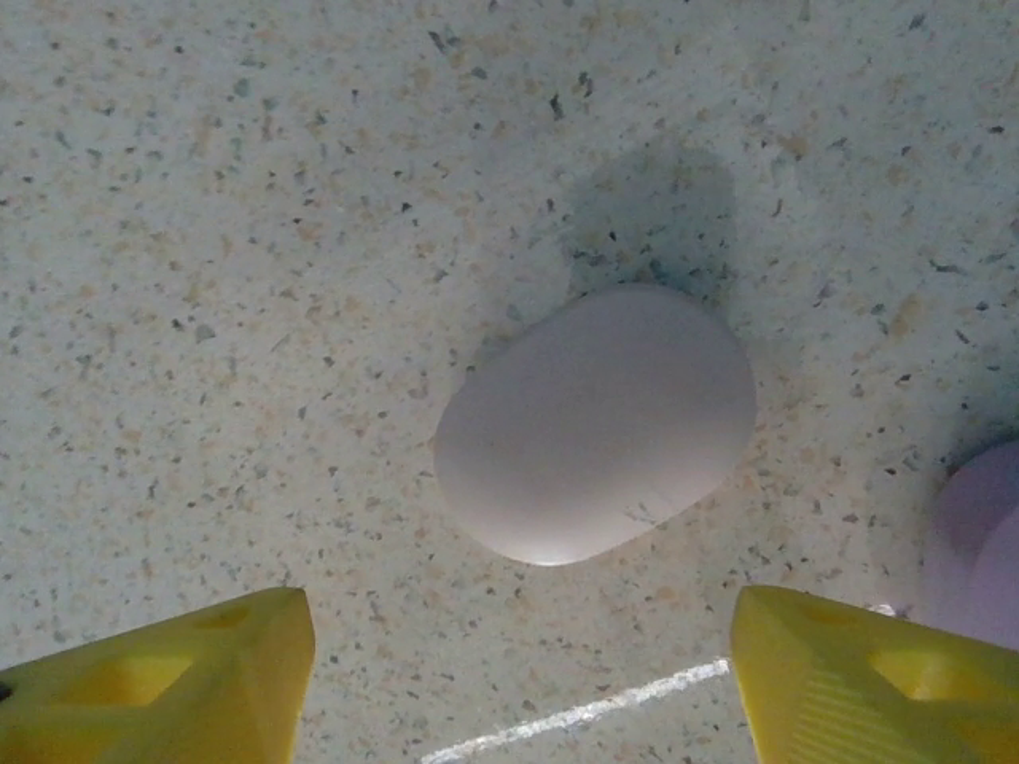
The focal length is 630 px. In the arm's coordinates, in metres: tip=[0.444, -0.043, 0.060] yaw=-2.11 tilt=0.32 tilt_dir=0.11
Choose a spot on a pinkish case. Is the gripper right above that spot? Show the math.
Pinkish case: pixel (597, 422)
Going straight down, the gripper lands at: (542, 556)
Gap right in the image ≈ 0.009 m
Gap up in the image ≈ 0.025 m
Image right, in the arm's axes = (cos(yaw), sin(yaw)) = (cos(-2.11), sin(-2.11)) = (-0.513, -0.858)
Image up, in the arm's axes = (-sin(yaw), cos(yaw)) = (0.858, -0.513)
Move = gap right * image right + gap up * image up = 0.009 * (-0.513, -0.858) + 0.025 * (0.858, -0.513) = (0.017, -0.021) m
New position = tip + move = (0.444, -0.043) + (0.017, -0.021) = (0.461, -0.064) m
Length of the move = sqrt(0.017^2 + (-0.021)^2) = 0.027 m
Lined up (within 0.02 m)? 0.027 >= 0.02, so no
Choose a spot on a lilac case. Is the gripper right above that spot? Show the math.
Lilac case: pixel (979, 549)
Going straight down, the gripper lands at: (542, 556)
Gap right in the image ≈ 0.073 m
Gap up in the image ≈ 0.005 m
Image right, in the arm's axes = (cos(yaw), sin(yaw)) = (cos(-2.11), sin(-2.11)) = (-0.513, -0.858)
Image up, in the arm's axes = (-sin(yaw), cos(yaw)) = (0.858, -0.513)
Move = gap right * image right + gap up * image up = 0.073 * (-0.513, -0.858) + 0.005 * (0.858, -0.513) = (-0.033, -0.065) m
New position = tip + move = (0.444, -0.043) + (-0.033, -0.065) = (0.411, -0.108) m
Length of the move = sqrt((-0.033)^2 + (-0.065)^2) = 0.073 m
Lined up (within 0.02 m)? 0.073 >= 0.02, so no
